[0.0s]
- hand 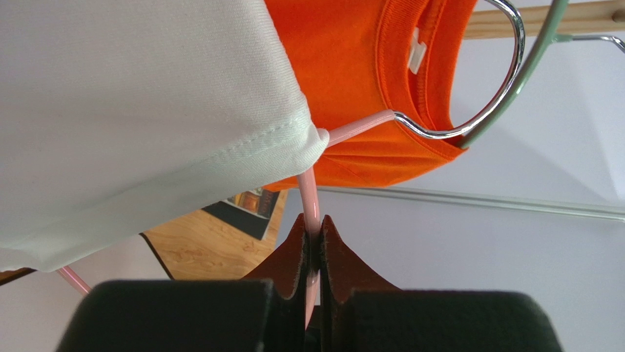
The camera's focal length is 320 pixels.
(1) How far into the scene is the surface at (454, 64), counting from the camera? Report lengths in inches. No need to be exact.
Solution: 9 inches
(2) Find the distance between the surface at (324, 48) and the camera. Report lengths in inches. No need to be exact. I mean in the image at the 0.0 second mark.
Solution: 8 inches
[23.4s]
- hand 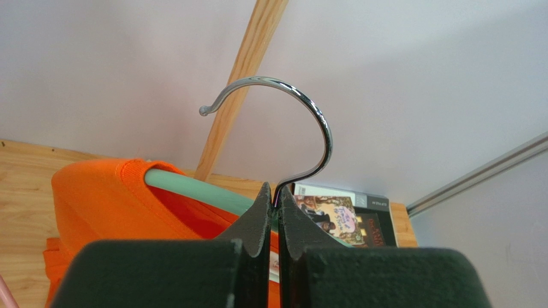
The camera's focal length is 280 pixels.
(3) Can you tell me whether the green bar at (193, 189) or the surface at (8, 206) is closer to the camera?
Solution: the green bar at (193, 189)
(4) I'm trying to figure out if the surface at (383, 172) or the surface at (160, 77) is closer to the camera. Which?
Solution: the surface at (160, 77)
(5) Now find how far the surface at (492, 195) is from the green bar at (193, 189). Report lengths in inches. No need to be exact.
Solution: 32 inches
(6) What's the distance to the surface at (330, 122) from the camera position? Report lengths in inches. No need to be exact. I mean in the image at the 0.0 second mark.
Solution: 11 inches
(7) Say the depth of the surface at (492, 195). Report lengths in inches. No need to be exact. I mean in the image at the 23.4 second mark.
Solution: 28 inches
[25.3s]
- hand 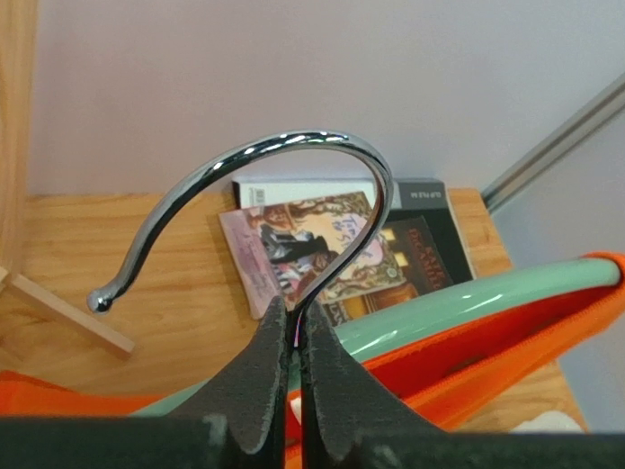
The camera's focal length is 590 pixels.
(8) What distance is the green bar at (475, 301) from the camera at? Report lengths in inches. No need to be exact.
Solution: 7 inches
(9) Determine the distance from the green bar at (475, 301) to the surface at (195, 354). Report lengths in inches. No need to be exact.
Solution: 18 inches
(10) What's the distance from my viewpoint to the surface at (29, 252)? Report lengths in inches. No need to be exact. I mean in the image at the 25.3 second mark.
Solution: 22 inches
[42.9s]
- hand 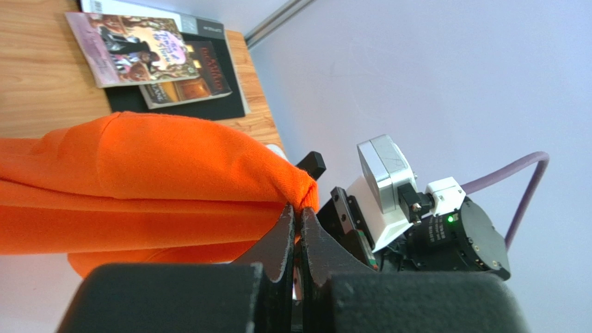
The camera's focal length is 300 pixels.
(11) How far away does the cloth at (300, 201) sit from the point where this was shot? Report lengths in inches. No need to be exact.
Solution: 6 inches
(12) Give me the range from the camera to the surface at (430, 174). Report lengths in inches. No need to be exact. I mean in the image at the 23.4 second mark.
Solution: 29 inches
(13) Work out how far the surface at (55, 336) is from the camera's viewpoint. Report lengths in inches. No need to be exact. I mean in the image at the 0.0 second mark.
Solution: 13 inches
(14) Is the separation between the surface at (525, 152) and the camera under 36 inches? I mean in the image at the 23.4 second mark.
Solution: yes
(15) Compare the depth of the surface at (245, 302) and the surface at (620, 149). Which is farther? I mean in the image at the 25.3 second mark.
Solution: the surface at (620, 149)
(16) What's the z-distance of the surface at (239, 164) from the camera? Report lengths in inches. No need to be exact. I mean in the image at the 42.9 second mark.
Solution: 6 inches
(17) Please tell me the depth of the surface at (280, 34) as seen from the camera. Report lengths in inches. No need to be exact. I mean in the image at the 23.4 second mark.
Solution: 15 inches
